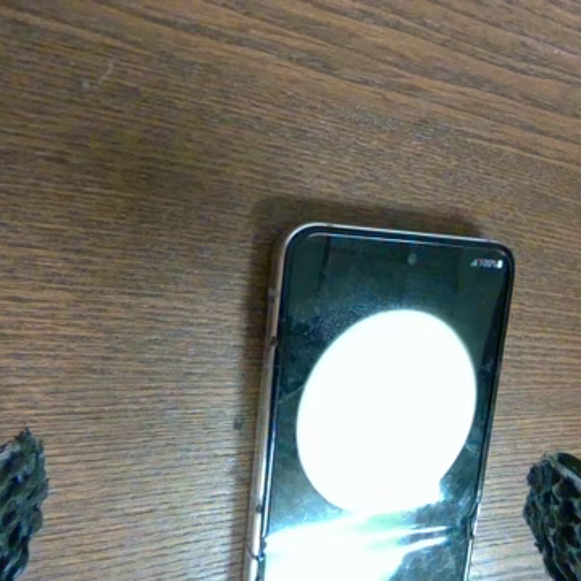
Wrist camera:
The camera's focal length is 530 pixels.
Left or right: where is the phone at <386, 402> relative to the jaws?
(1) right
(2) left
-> 1
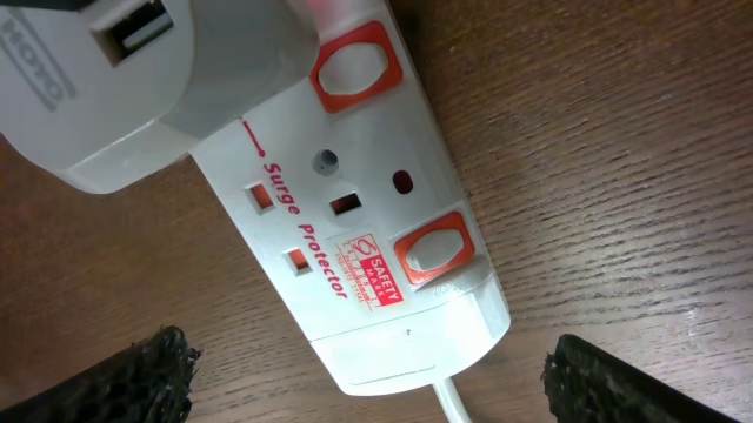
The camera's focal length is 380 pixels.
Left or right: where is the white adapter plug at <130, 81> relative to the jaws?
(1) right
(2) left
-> 2
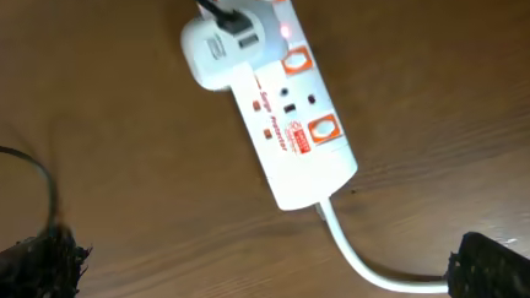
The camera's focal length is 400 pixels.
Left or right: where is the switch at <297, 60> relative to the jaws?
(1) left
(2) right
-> 2
